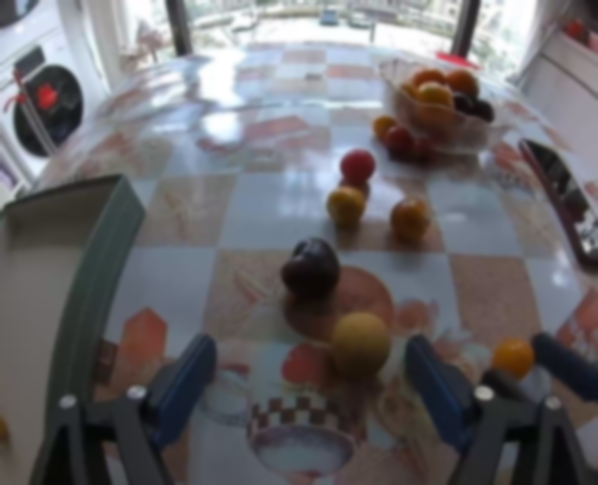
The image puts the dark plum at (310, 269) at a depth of 0.114 metres.
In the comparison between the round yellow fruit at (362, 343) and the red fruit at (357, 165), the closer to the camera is the round yellow fruit.
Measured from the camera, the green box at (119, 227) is 0.137 metres away.
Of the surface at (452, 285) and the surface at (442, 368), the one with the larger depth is the surface at (452, 285).
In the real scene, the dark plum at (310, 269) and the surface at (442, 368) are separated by 0.067 metres, point to point.
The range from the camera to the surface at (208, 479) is 0.079 metres.
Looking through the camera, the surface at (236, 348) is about 0.116 metres away.
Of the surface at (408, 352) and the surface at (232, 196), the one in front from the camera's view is the surface at (408, 352).
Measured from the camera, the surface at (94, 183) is 0.143 metres away.
